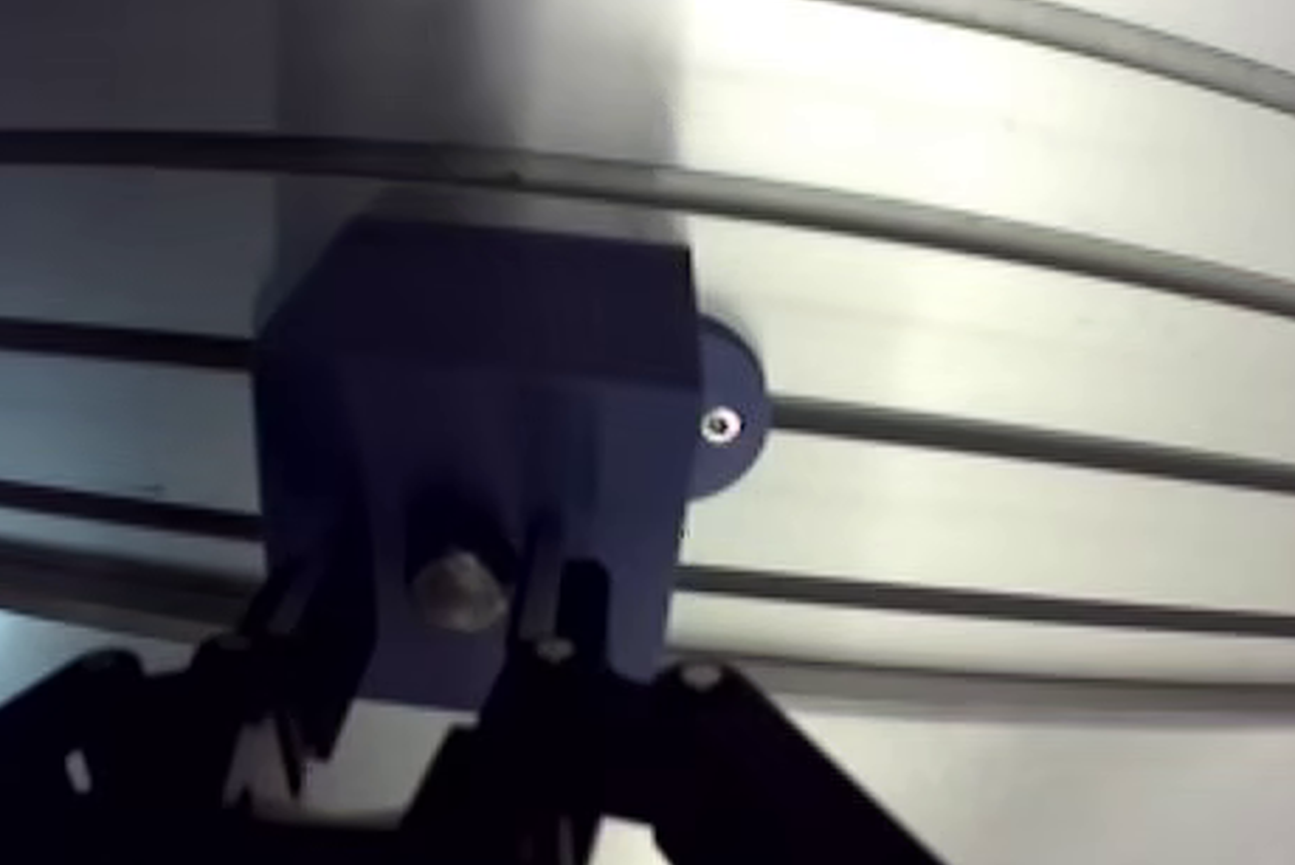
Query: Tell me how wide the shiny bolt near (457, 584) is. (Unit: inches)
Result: 0.6 inches
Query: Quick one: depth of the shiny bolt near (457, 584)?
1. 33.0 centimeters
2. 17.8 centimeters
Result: 2. 17.8 centimeters
